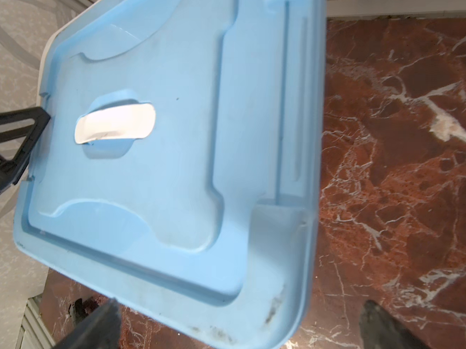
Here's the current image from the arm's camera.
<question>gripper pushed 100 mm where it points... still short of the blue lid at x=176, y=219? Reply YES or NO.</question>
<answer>NO</answer>
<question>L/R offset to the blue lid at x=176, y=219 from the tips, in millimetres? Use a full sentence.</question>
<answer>The lateral offset of the blue lid at x=176, y=219 from the gripper fingertips is 37 mm left.</answer>
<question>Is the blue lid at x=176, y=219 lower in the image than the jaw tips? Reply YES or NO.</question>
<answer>NO.</answer>
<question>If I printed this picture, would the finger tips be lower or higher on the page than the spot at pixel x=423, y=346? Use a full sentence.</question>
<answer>The finger tips are higher in the picture.</answer>
